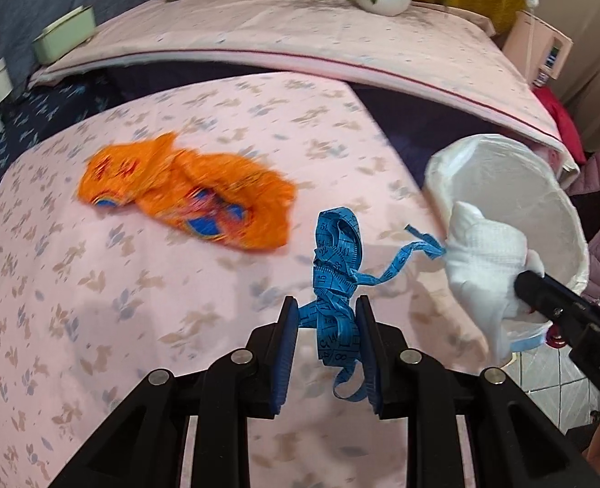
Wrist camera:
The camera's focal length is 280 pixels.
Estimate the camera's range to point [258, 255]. Close to 23 cm.
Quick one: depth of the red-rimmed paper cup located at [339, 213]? I don't see any red-rimmed paper cup in this image.
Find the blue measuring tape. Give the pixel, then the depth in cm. [335, 267], 13 cm
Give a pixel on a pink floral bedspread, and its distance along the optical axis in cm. [97, 299], 20 cm
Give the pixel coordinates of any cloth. [483, 263]
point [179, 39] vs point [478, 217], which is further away Probably point [179, 39].
